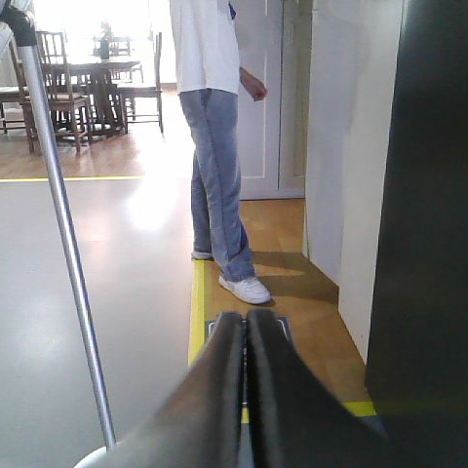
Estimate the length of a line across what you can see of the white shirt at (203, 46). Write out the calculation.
True size ≈ 21.7 cm
Edge pixels: (176, 49), (236, 43)
Size in pixels = √((236 − 176)² + (49 − 43)²) = 60 px
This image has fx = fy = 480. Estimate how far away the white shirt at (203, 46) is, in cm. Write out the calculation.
Depth = focal length × true size / size in pixels = 480 × 21.7 / 60 = 173.6 cm
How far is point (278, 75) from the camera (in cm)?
267.7
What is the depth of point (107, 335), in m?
1.761
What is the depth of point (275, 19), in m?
2.538
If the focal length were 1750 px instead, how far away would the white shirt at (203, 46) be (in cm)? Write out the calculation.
Depth = focal length × true size / size in pixels = 1750 × 21.7 / 60 = 632.9 cm
